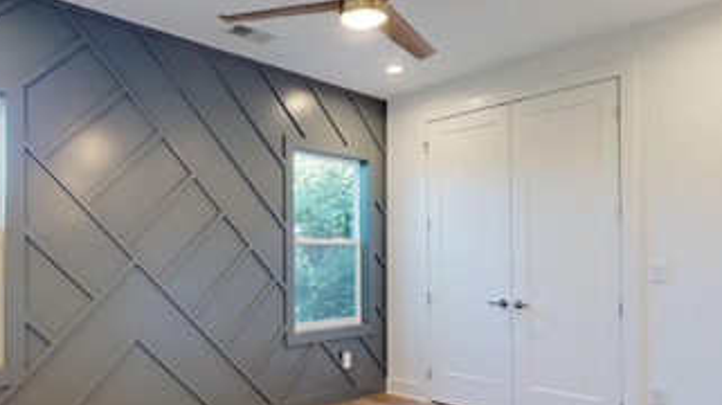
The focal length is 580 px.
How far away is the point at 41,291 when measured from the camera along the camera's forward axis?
2.96m

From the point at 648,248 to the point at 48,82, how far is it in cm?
371

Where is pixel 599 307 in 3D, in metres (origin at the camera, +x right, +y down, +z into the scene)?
(1.56, 0.71, 3.95)

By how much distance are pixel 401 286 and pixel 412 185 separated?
2.92 ft

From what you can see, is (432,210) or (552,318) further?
(432,210)

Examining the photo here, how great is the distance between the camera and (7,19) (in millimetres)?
3010

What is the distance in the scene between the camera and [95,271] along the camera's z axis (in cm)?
320

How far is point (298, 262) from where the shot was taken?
4.56 m

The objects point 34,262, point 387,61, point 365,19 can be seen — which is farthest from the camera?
point 387,61

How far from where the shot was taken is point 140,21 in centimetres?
350

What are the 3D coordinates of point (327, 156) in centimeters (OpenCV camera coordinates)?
(-31, -37, 486)

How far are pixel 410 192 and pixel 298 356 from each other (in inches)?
68.1

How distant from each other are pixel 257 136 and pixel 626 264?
2.64 meters

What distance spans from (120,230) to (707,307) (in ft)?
11.4

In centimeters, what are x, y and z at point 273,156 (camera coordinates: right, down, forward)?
(-69, -33, 437)

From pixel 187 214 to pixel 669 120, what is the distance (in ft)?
10.0

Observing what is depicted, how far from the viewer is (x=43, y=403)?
290cm

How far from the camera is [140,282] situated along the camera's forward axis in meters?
3.42

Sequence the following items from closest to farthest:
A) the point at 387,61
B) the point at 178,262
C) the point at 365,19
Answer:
the point at 365,19, the point at 178,262, the point at 387,61

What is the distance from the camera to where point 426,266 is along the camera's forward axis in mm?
4925

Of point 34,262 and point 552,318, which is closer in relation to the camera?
point 34,262

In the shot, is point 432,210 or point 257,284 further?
point 432,210

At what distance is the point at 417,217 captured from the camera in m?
5.03
